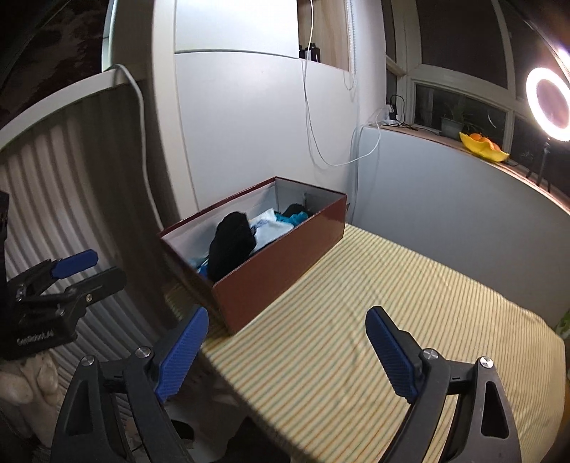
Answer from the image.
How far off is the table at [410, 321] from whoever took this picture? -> ~28.0 cm
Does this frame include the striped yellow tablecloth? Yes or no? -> yes
